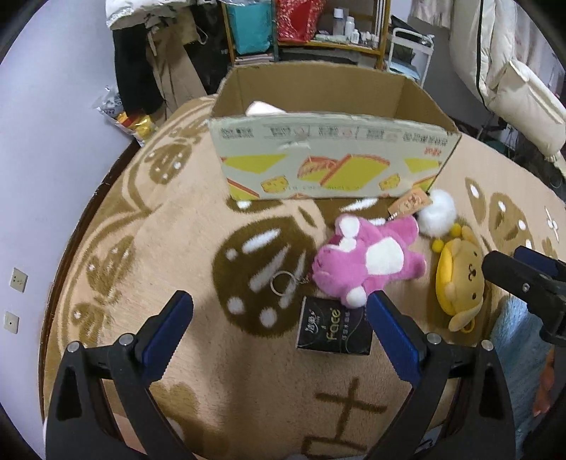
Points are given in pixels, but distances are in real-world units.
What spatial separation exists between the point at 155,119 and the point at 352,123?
103.5cm

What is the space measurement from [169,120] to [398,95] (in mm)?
468

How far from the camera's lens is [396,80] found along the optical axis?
222mm

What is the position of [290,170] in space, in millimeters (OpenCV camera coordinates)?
(11, -58, 204)

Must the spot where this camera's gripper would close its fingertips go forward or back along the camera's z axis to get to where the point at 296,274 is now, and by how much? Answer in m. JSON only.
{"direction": "forward", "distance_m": 0.082}

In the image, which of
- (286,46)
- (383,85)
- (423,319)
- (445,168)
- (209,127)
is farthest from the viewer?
(286,46)

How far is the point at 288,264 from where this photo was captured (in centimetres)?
21.7

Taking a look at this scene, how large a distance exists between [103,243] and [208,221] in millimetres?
185

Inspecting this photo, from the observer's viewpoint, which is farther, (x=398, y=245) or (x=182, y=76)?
(x=182, y=76)

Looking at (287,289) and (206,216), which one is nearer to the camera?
(287,289)

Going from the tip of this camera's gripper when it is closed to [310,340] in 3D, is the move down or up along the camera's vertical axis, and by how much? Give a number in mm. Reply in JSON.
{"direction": "down", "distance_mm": 54}

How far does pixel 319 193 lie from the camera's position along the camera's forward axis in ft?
0.780

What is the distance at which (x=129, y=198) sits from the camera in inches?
11.19

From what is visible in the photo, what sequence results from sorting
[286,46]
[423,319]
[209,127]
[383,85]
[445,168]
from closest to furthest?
1. [209,127]
2. [423,319]
3. [383,85]
4. [445,168]
5. [286,46]

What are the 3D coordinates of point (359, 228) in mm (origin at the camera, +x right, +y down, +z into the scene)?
(68, -2, 179)

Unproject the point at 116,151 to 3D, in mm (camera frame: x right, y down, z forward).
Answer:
(-877, -427, 874)

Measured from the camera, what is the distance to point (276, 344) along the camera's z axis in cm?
18.2

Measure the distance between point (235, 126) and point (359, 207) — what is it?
16.4 cm

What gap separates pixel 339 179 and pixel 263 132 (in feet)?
0.310

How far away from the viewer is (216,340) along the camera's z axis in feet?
0.593

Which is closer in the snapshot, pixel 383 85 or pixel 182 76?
pixel 383 85

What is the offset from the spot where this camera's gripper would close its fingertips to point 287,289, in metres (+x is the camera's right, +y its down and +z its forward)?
(0.007, 0.021, 0.075)

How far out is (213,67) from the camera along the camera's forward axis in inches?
32.55

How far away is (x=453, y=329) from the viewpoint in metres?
0.147

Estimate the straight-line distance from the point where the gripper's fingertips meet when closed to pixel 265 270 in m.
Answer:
0.084

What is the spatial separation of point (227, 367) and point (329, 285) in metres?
0.120

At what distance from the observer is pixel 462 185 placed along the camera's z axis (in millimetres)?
259
